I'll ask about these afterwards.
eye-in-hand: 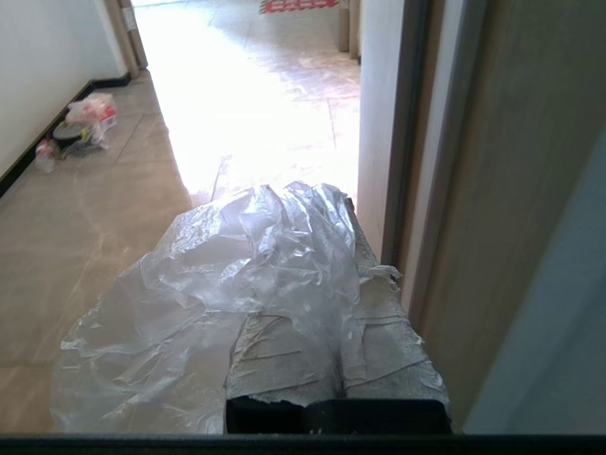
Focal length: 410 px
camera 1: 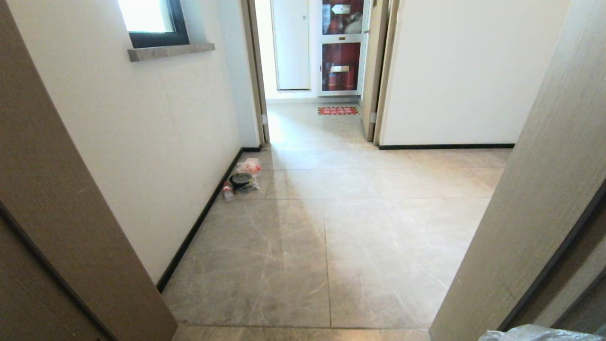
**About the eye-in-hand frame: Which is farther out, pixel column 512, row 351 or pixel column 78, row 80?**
Pixel column 78, row 80.

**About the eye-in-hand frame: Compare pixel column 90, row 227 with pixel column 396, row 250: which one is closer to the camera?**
Pixel column 396, row 250.

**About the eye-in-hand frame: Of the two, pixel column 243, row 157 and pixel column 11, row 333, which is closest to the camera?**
Pixel column 11, row 333.

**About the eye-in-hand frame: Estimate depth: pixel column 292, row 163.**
Roughly 1394 mm.

